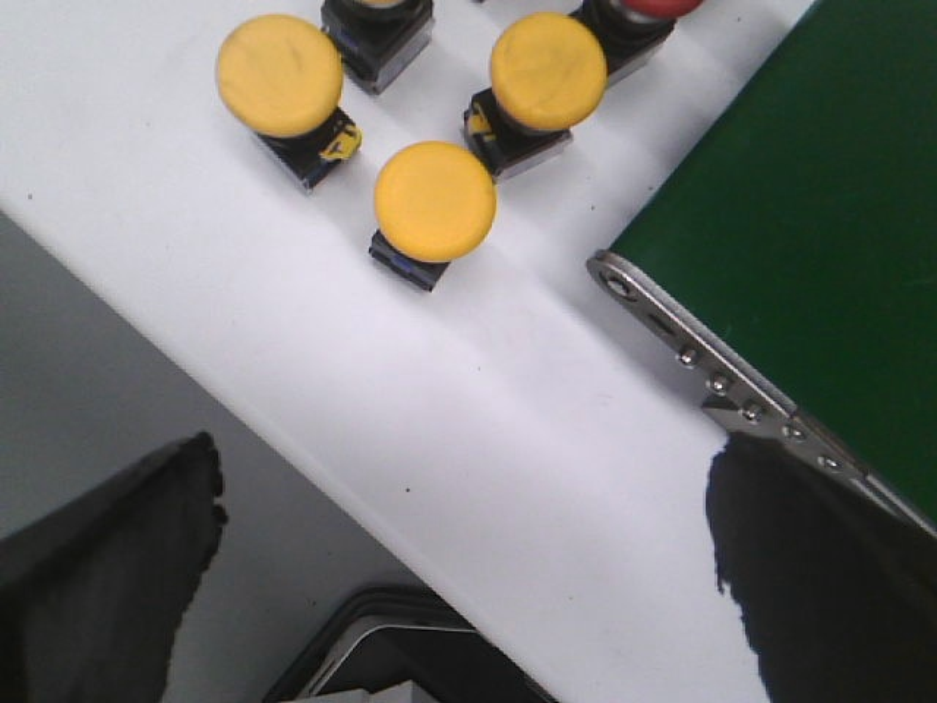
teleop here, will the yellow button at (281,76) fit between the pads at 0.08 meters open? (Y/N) Y
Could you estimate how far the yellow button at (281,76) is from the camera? Around 219 millimeters.
